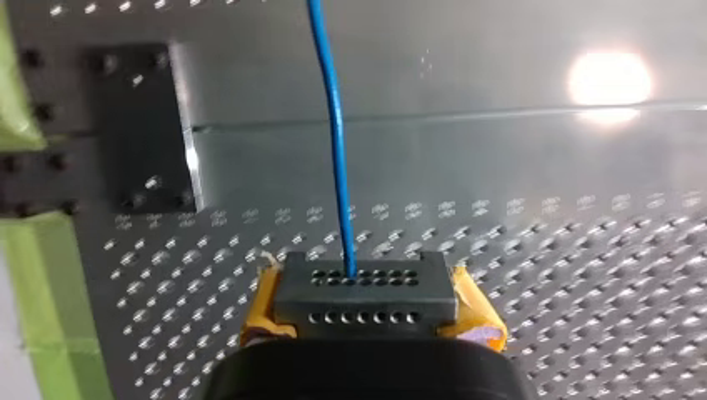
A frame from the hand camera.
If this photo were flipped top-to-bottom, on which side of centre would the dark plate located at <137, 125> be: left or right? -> left
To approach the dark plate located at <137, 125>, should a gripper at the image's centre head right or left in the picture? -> left
